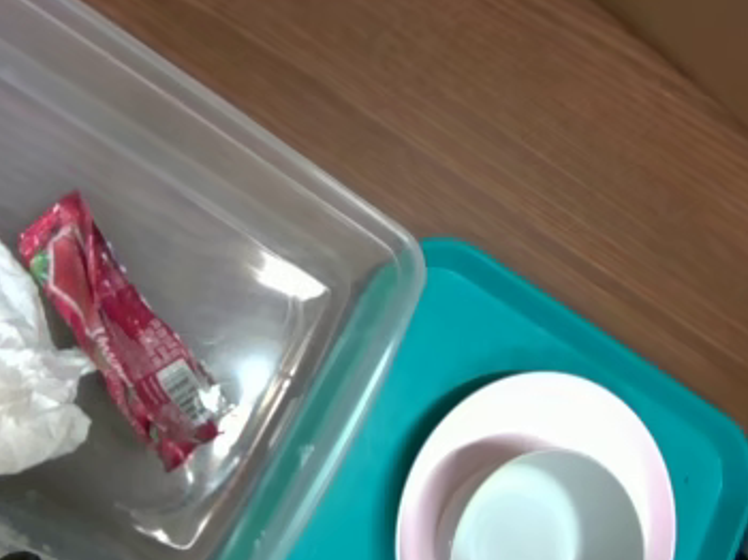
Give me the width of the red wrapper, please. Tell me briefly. About 0.034 m across.
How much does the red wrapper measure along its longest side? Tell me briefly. I'd put the red wrapper at 0.130 m.
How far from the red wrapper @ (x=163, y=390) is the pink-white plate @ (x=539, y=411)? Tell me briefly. I'd say 0.217 m.
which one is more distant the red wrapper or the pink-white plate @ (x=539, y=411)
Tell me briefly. the pink-white plate
